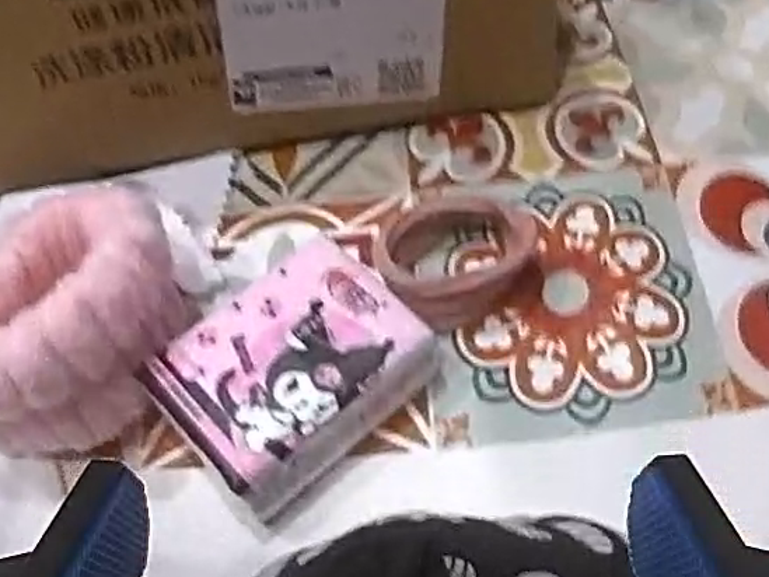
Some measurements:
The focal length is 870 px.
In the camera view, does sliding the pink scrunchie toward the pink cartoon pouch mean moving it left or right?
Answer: right
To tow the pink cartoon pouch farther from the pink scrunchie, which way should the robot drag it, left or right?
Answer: right
